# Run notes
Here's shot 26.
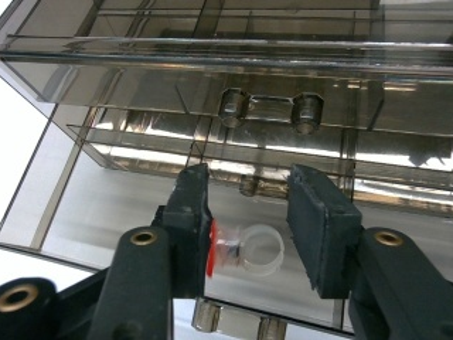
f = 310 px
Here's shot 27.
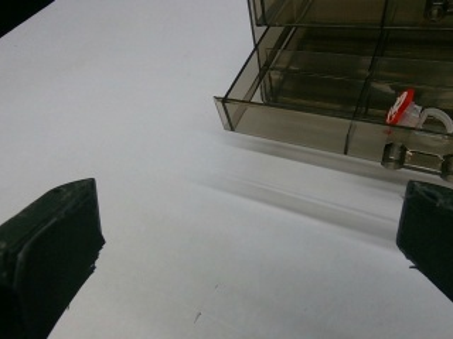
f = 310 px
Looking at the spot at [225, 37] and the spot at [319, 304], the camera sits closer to the spot at [319, 304].
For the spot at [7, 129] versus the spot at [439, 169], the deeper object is the spot at [7, 129].
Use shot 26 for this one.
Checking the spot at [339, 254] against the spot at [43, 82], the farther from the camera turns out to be the spot at [43, 82].
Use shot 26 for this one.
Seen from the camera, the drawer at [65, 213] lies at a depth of 8 in.
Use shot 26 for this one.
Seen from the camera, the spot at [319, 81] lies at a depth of 4 in.
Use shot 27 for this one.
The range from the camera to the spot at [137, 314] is 7 in.
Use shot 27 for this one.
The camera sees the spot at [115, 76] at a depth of 14 in.
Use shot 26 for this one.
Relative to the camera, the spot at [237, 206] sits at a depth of 7 in.
